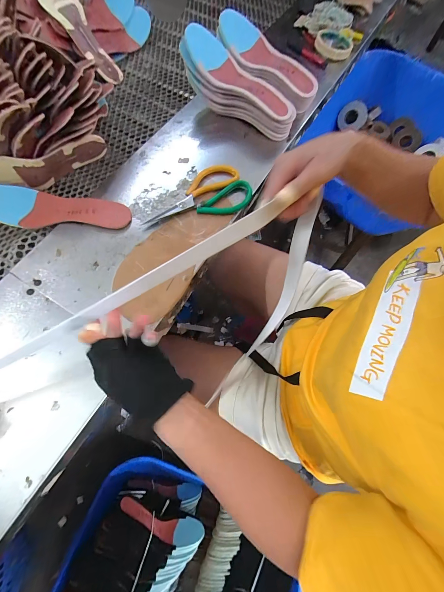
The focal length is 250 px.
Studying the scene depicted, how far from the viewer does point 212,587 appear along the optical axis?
2.053 ft

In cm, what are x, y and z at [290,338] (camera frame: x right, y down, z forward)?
(11.3, 7.0, 41.7)

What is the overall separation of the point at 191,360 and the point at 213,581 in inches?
23.00

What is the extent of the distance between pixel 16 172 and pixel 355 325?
1.836ft

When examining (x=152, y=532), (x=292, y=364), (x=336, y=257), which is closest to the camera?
(x=292, y=364)

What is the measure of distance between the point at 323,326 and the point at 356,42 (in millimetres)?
737

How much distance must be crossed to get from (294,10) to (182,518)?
1358 millimetres

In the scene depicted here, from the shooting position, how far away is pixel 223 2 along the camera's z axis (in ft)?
2.37

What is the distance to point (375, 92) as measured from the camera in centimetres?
78.7

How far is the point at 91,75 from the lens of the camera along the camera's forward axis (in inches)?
16.06

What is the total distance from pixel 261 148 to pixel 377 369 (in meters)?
0.47

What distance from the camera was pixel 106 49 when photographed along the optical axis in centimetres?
56.5

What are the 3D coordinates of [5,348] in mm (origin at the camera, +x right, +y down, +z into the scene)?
(-293, 70, 341)

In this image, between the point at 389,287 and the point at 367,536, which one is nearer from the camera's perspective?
the point at 367,536

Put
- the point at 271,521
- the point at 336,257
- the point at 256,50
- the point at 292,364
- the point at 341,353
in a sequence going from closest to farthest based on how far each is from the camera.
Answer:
1. the point at 271,521
2. the point at 341,353
3. the point at 292,364
4. the point at 256,50
5. the point at 336,257

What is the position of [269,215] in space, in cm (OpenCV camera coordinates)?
(5.4, -9.2, 28.7)

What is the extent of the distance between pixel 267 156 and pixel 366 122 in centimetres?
56.6

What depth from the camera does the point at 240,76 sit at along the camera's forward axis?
464 mm

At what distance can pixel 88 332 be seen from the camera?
0.836 feet

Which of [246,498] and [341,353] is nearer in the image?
[246,498]

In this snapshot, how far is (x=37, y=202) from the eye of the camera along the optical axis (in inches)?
16.28

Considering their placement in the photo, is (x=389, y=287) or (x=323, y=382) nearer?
(x=389, y=287)

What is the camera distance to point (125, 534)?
0.60 m
